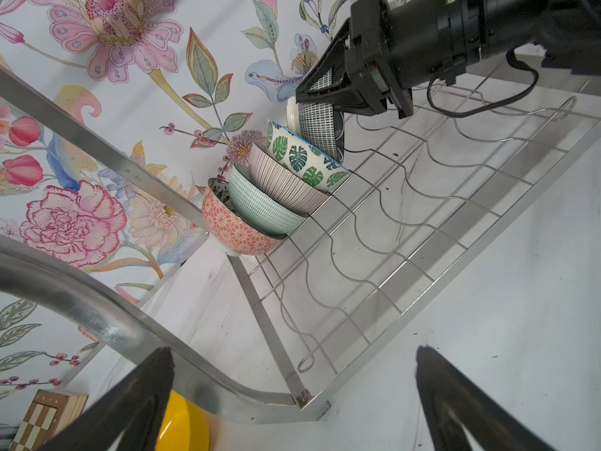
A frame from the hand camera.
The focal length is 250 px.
- camera depth of the black-and-white patterned bowl seen at (322, 121) (cm): 26.9
- camera-to-point at (133, 267) distance (cm): 48.8
- distance between the point at (578, 161) and the black-and-white patterned bowl seen at (322, 121) (cm): 25.2
- distance camera to the steel dish rack seen at (445, 218) (cm): 28.6
- Euclidean distance the steel dish rack seen at (445, 218) to the green-leaf bowl seen at (300, 156) (cm): 17.3
- the orange-patterned bowl seen at (238, 230) depth value (cm): 27.2
- the green-leaf bowl seen at (300, 156) vs the point at (154, 36) nearer: green-leaf bowl seen at (300, 156)
- viewer distance to the point at (578, 161) (cm): 25.2
